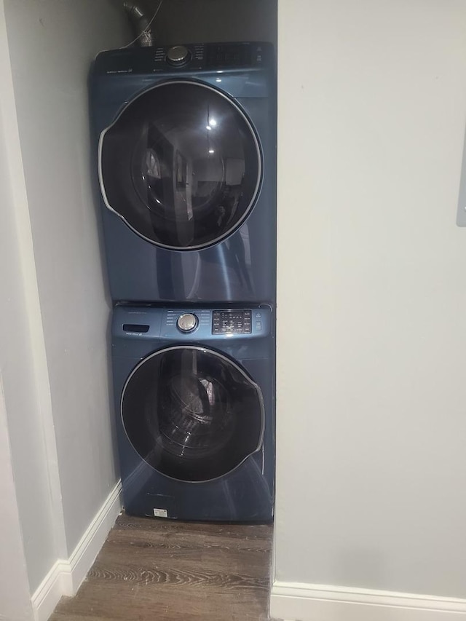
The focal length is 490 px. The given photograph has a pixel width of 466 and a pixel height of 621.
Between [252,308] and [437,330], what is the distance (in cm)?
61

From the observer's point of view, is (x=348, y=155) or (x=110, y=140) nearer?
(x=348, y=155)

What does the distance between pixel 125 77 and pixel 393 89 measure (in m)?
0.82

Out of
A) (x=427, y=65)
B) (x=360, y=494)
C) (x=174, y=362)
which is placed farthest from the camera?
(x=174, y=362)

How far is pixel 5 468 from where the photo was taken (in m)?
1.26

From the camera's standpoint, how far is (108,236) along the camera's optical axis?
160cm

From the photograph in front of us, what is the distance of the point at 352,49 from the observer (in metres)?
1.06

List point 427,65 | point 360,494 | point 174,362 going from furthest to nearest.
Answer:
point 174,362 > point 360,494 > point 427,65

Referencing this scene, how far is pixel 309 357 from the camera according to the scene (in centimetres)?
124

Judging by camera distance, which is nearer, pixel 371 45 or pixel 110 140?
pixel 371 45

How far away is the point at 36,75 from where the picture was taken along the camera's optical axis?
4.22 feet

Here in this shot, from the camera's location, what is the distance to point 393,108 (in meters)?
1.08

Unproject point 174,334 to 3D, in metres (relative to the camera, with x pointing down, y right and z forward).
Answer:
(0.08, -0.19, 1.60)

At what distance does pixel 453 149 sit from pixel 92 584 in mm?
1622

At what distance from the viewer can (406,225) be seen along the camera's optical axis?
44.9 inches

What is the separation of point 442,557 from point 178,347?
97cm

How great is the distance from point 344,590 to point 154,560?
2.12 feet

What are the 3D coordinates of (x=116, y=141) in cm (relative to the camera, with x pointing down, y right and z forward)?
(-52, -36, 149)

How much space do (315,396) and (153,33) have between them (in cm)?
160

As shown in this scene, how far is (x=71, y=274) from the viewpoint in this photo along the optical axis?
4.87ft

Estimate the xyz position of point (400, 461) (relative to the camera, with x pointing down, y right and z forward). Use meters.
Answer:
(0.40, 0.44, 1.28)

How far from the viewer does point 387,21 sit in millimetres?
1040

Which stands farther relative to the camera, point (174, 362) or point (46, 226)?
point (174, 362)
